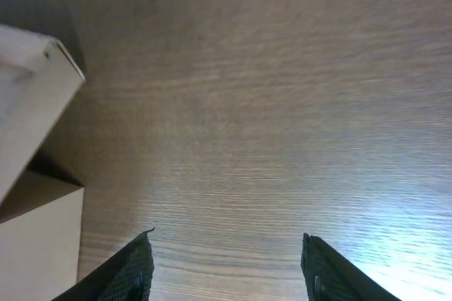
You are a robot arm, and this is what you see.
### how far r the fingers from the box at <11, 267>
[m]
~0.202 m

